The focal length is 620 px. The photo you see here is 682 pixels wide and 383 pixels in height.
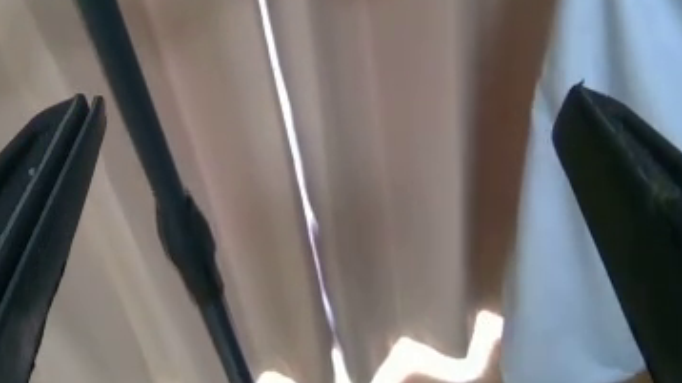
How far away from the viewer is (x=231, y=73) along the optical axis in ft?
2.178

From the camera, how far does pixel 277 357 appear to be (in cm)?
110.1

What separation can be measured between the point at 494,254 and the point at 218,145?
0.509 m

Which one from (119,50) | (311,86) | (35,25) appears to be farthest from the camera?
(311,86)

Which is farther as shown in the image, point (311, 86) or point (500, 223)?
point (500, 223)

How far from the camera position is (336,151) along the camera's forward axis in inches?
30.82

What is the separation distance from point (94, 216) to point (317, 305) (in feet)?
1.251

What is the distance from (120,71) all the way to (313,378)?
3.027 feet

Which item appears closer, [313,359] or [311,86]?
[311,86]

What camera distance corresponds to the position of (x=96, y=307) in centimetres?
92.8

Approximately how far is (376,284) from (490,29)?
46.7cm

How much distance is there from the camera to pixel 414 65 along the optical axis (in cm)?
73.0

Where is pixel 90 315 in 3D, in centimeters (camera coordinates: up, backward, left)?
(-18.9, -93.2, 38.6)

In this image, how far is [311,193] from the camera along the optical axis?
2.670 feet

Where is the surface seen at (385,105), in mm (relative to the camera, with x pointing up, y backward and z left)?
(108, -770, -52)

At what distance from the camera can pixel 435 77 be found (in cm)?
73.9

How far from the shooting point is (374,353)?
1.147 meters

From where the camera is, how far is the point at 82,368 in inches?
39.92

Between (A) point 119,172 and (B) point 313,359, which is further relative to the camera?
(B) point 313,359

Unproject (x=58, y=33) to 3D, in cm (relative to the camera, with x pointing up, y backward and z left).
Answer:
(15.6, -57.6, 28.0)

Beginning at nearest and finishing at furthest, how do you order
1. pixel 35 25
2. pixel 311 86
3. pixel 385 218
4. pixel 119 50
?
pixel 119 50
pixel 35 25
pixel 311 86
pixel 385 218

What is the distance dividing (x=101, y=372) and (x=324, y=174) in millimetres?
561

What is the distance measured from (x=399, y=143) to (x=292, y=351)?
44.8 centimetres
